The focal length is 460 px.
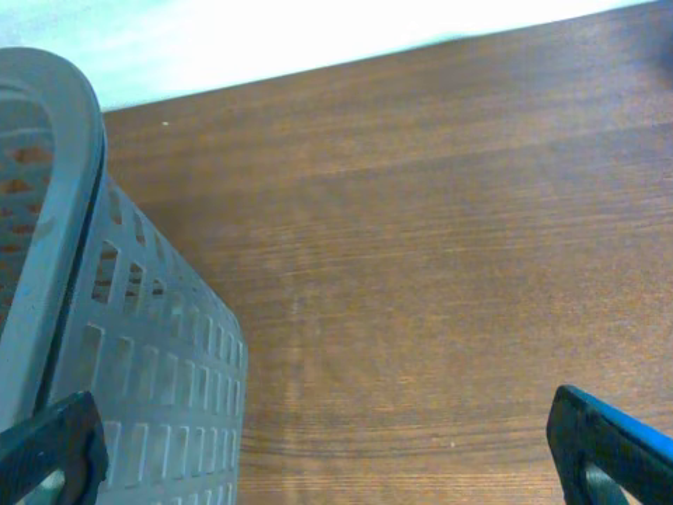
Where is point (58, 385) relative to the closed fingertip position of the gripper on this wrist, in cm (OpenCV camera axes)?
(-8.6, 0.8, 4.7)

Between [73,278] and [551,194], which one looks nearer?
[73,278]

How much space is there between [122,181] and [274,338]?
28.7cm

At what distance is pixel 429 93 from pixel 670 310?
30.2cm

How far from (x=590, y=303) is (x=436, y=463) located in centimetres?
17.9

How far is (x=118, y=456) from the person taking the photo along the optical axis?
0.648 feet

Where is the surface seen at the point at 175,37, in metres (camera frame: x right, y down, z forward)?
(-0.181, -0.242, 0.506)

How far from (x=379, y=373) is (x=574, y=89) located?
33.9cm

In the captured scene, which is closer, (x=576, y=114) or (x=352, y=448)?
(x=352, y=448)

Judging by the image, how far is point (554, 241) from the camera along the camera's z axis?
1.309ft

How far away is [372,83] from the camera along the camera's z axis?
0.515 meters

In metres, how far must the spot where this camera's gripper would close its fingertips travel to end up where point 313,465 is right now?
0.309

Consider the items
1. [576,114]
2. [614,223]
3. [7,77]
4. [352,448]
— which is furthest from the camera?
[576,114]

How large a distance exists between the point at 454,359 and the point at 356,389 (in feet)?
0.281

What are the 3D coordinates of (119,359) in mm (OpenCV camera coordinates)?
(-98, 48, 203)

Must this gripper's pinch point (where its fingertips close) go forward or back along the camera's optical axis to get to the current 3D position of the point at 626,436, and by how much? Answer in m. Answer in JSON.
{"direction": "back", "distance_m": 0.023}

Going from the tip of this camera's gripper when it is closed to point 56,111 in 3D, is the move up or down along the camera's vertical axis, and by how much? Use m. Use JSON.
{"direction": "up", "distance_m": 0.089}

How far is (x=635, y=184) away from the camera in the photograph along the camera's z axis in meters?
0.403

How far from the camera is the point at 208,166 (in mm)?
522

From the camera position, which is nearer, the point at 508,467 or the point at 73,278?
the point at 73,278

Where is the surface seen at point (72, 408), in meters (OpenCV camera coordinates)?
(-0.051, 0.030, 0.086)

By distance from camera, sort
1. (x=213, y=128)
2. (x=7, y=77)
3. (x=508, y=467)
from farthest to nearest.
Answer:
1. (x=213, y=128)
2. (x=508, y=467)
3. (x=7, y=77)

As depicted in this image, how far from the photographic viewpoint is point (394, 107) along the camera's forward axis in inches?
19.48

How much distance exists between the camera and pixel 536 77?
0.469 m

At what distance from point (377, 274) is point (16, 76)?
308 millimetres

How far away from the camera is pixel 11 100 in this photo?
0.194 metres

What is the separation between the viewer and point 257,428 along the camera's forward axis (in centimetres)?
39.2
